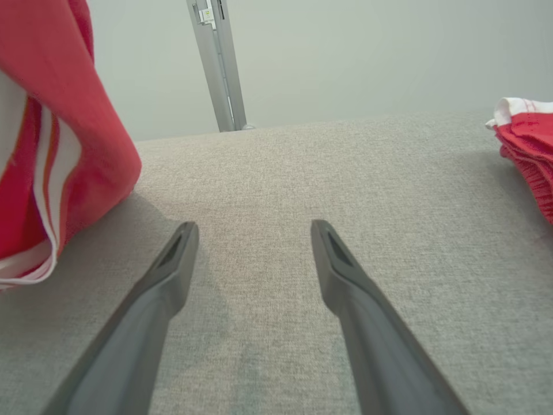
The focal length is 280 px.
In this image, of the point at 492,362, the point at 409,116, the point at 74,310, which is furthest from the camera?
the point at 409,116

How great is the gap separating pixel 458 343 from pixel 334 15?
54.5 centimetres

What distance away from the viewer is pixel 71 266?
0.630ft

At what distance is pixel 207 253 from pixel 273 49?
48.6cm

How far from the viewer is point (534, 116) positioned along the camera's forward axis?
0.696 ft

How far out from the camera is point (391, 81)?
1.882 feet

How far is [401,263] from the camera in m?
0.179

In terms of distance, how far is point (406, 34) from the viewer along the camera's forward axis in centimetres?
52.5

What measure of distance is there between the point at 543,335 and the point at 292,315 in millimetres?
120

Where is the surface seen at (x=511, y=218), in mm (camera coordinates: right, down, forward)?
(156, 7, 203)

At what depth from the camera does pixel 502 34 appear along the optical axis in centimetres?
52.0

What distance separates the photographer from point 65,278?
0.184 meters

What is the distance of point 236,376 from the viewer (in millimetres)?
137

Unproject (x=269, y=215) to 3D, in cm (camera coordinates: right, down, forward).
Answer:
(-0.5, 0.6, 21.6)

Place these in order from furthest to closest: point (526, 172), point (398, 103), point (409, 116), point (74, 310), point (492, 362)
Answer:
1. point (398, 103)
2. point (409, 116)
3. point (526, 172)
4. point (74, 310)
5. point (492, 362)

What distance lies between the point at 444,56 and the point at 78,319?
671 mm

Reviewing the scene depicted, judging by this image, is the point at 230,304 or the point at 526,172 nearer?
the point at 230,304

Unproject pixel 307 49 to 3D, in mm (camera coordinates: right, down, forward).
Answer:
(57, -297, 543)

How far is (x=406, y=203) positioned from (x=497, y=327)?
0.310 ft

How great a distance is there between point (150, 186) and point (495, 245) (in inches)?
10.59

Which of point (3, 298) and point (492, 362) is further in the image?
point (3, 298)

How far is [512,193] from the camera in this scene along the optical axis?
0.222m

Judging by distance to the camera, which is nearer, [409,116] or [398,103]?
[409,116]
